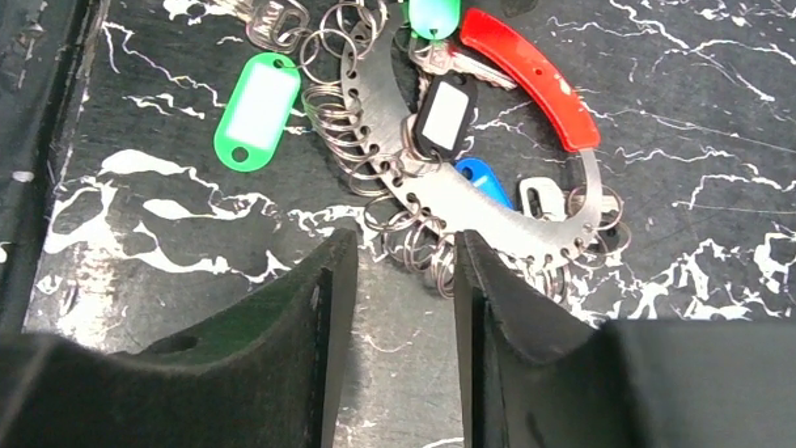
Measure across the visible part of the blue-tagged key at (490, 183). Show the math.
True size: about 2.8 cm
Endpoints: (463, 159), (511, 202)
Apparent size = sqrt((511 - 463)^2 + (202 - 159)^2) = 64 px
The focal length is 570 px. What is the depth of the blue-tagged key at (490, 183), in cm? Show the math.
Distance from the camera = focal length * true size / apparent size = 570 * 2.8 / 64 = 24.9 cm
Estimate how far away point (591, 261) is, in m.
0.253
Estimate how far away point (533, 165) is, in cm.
25.3
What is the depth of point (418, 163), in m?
0.226
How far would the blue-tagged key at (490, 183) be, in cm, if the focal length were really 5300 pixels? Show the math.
Distance from the camera = focal length * true size / apparent size = 5300 * 2.8 / 64 = 231.9 cm
